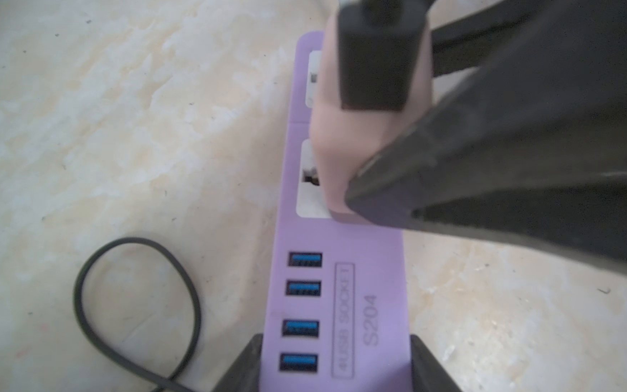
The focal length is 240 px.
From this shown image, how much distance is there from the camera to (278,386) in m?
0.07

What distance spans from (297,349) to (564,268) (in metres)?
0.13

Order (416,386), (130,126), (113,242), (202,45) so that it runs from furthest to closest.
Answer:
(202,45), (130,126), (113,242), (416,386)

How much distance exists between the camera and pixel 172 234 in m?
0.12

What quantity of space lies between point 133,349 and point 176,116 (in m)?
0.11

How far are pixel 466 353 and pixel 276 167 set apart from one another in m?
0.12

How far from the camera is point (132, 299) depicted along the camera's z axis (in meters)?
0.11

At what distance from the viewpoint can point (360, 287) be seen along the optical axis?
0.08 meters

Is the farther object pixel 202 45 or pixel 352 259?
pixel 202 45

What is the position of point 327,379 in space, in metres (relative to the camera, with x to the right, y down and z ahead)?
(0.004, 0.051, 0.071)

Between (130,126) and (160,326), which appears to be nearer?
(160,326)

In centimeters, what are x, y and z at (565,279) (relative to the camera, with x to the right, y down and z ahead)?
(11.5, 3.5, 10.5)

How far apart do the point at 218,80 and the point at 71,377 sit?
151 millimetres

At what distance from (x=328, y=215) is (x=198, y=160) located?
86 mm

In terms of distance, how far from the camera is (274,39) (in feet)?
0.54

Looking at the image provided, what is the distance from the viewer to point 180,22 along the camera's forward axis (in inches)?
6.82

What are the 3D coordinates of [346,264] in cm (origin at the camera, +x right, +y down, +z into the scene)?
(1.1, 2.2, 8.0)

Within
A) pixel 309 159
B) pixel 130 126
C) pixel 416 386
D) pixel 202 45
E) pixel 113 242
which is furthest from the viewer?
pixel 202 45

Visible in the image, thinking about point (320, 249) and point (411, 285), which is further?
point (411, 285)

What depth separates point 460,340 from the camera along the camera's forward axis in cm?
9.8

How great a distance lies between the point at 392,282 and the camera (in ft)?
0.25

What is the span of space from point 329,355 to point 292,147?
6.9cm

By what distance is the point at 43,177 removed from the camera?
0.440 ft
